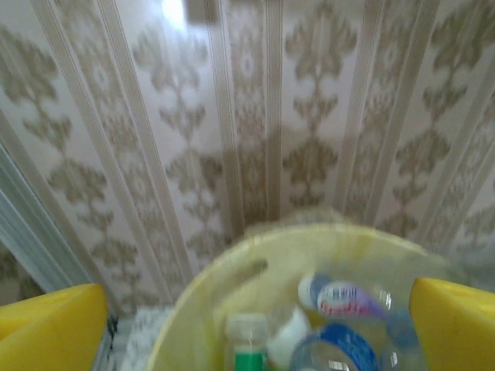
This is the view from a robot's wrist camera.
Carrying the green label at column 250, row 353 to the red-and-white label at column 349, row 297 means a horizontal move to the right in the frame.
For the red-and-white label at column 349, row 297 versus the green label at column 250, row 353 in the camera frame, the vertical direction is up.
